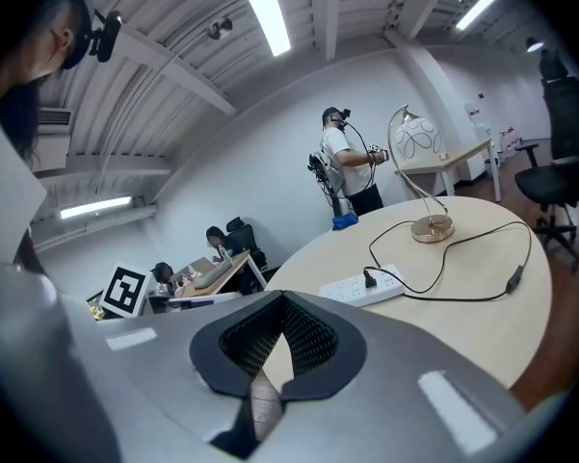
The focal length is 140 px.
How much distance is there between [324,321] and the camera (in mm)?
70

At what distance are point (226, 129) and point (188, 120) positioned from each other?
0.613 meters

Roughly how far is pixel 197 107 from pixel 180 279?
2251 millimetres

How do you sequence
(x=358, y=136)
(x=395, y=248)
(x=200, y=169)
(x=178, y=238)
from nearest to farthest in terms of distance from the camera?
(x=395, y=248) → (x=358, y=136) → (x=200, y=169) → (x=178, y=238)

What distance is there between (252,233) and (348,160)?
5.173 feet

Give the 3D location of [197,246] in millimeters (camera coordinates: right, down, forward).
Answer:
(-1717, 302, 2437)

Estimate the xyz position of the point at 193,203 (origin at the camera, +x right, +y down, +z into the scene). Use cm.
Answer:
(-166.8, -47.1, 221.7)

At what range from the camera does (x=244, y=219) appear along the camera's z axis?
213.2 centimetres

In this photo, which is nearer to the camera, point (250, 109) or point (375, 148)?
point (375, 148)

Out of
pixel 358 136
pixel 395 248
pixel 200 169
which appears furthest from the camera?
pixel 200 169

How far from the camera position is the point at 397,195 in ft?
5.785

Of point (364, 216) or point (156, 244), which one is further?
point (156, 244)

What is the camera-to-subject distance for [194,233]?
237.3 centimetres

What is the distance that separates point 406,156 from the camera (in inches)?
11.26

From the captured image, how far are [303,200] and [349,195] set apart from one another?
2.702 feet

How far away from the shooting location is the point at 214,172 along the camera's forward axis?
200.7cm

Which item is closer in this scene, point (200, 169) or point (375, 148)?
point (375, 148)

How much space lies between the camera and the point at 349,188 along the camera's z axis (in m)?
1.129

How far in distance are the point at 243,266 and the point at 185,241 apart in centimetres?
179.0

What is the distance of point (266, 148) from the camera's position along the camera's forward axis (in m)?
1.797

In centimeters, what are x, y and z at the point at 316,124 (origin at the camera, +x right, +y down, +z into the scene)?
(35.7, -138.4, 160.8)

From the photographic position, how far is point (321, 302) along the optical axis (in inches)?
3.56

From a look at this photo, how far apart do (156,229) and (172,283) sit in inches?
85.33
